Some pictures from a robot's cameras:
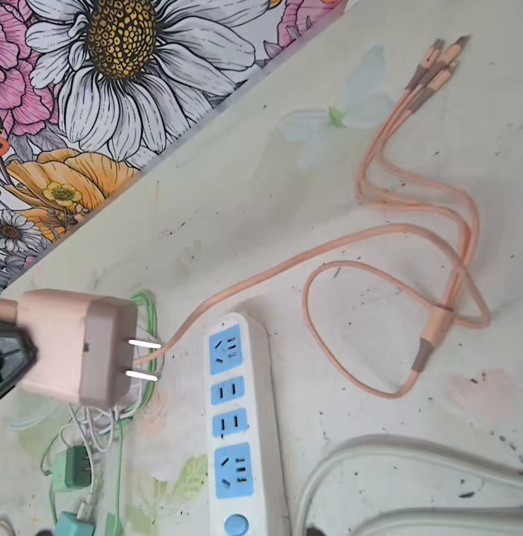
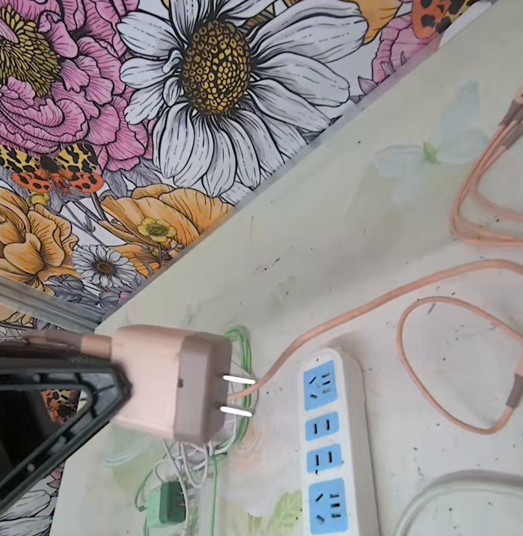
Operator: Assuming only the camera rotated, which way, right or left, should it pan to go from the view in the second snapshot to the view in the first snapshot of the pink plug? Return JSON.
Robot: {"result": "right"}
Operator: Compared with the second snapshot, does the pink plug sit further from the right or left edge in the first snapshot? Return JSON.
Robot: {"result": "right"}
